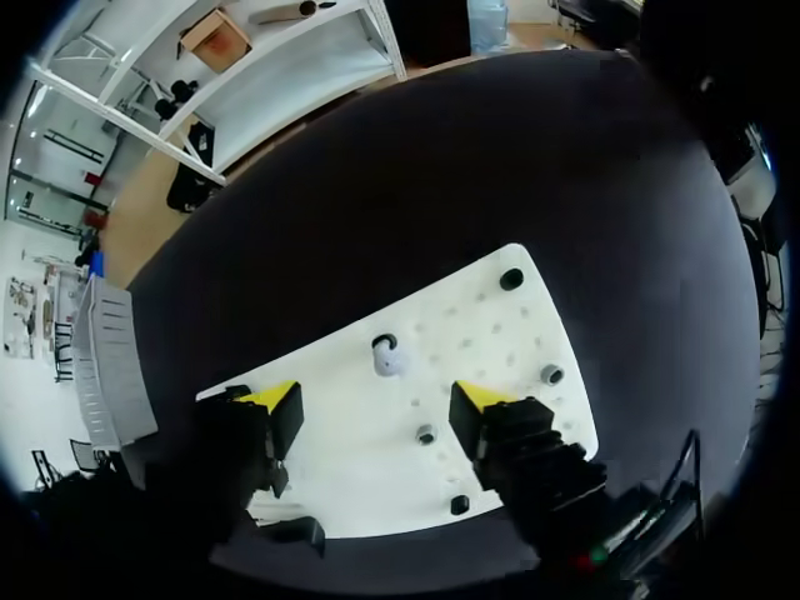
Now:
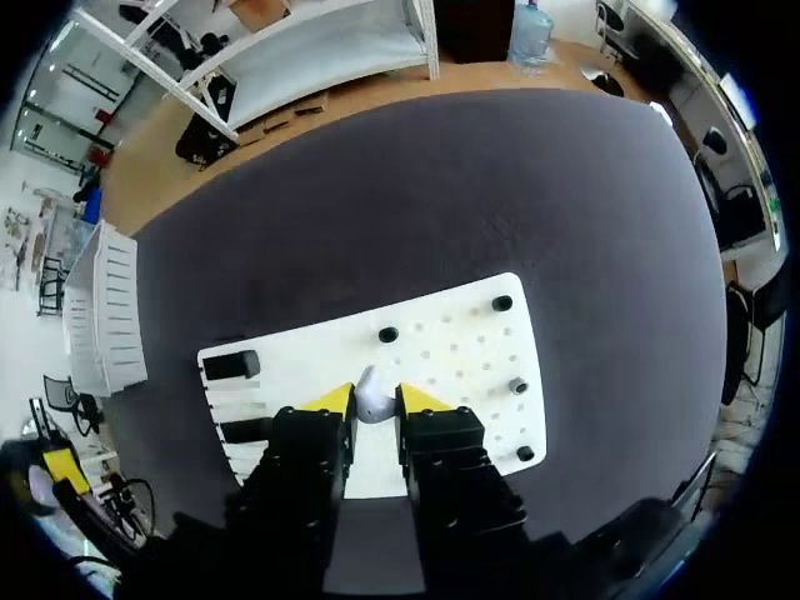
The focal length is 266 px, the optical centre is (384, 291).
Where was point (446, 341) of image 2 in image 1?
[456, 338]
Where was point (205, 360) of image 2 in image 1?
[203, 401]
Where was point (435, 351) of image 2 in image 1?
[445, 353]
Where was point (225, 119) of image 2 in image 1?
[209, 164]
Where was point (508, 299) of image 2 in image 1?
[517, 273]
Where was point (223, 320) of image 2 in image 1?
[219, 356]
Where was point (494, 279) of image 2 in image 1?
[496, 254]
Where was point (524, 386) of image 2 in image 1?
[559, 374]
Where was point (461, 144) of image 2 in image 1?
[431, 123]
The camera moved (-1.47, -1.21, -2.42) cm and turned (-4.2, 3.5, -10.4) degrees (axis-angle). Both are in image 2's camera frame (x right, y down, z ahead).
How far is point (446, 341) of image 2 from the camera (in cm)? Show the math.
Match in image 1: (456, 338)
Lens distortion: small
Without the rotation = (456, 338) rotated by (4.2, -3.5, 10.4) degrees = (431, 328)
Shift in x = 431 − 446 = -15 px
Pixels from centre = 431 − 384 = 47 px
Depth = (focal length × move right − pixels from centre × move ahead) ÷ shift = (266 × (-1.47) − 47 × (-2.42)) ÷ (-15) = (-391.02 − (-113.74)) ÷ (-15) = -277.28 ÷ (-15) = 18.5 cm
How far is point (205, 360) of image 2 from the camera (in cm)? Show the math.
Match in image 1: (203, 401)
Lens distortion: too large to triangulate
Estimated depth ≈ 18.7 cm
